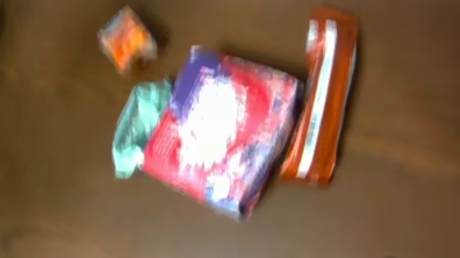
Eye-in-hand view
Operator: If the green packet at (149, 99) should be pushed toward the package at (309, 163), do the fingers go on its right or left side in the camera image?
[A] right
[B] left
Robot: B
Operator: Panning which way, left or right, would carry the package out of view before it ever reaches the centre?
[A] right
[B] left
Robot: B
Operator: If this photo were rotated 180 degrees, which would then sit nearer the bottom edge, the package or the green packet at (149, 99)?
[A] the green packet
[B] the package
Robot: A
